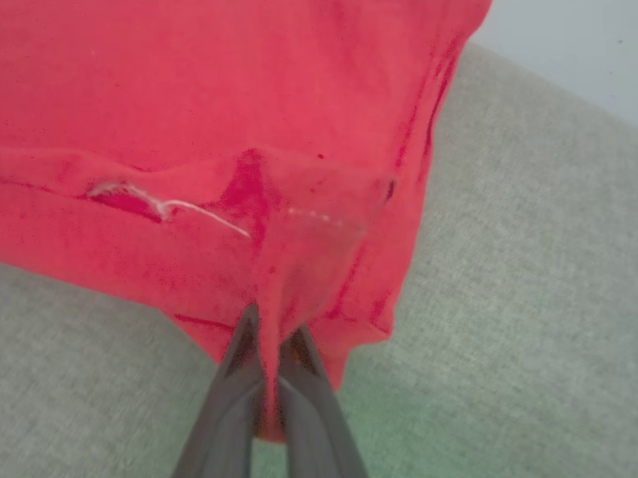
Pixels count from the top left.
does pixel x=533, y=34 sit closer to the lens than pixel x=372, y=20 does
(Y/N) N
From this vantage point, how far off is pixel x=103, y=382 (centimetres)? about 11.1 centimeters
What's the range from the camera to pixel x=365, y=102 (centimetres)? about 16.0 centimeters
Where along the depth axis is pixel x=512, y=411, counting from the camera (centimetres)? about 13.7 centimeters
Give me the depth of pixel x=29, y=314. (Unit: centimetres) about 11.2 centimeters
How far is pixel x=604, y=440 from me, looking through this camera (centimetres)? about 14.2 centimeters
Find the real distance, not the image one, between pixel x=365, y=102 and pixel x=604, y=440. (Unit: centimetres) about 14.2 centimeters
